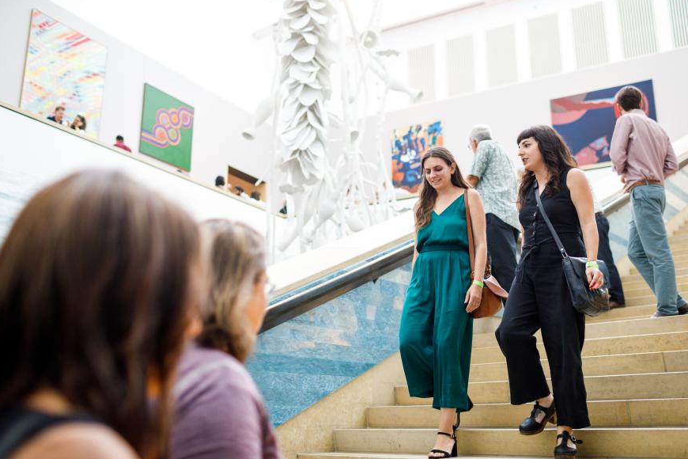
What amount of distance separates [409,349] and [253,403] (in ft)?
7.27

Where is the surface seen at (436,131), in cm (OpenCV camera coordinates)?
(228, -242, 1677)

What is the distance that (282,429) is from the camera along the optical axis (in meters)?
3.31

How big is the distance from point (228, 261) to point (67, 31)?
12.5 metres

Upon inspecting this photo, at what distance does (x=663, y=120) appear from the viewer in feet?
46.2

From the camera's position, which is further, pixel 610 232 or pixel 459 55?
pixel 459 55

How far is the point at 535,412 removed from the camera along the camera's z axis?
285cm

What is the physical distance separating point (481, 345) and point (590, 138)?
447 inches

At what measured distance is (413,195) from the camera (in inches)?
519

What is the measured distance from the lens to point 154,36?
1404 cm

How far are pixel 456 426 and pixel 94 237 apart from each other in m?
2.61

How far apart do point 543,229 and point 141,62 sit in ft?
40.0

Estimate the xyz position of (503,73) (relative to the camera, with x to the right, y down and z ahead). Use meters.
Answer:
(3.82, -3.73, 16.20)

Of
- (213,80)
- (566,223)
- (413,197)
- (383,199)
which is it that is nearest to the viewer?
(566,223)

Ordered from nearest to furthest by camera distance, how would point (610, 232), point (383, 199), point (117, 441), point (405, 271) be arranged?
1. point (117, 441)
2. point (405, 271)
3. point (610, 232)
4. point (383, 199)

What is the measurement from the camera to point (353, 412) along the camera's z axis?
12.2ft

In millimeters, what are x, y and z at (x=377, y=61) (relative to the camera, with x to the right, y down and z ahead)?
(362, -1807, 7296)

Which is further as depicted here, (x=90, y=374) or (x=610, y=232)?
(x=610, y=232)

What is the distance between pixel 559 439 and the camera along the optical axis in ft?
8.81

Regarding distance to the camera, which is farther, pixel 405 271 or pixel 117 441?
pixel 405 271

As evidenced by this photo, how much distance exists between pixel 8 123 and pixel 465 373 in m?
6.76

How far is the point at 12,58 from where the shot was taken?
1120cm

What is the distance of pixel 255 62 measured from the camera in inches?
666
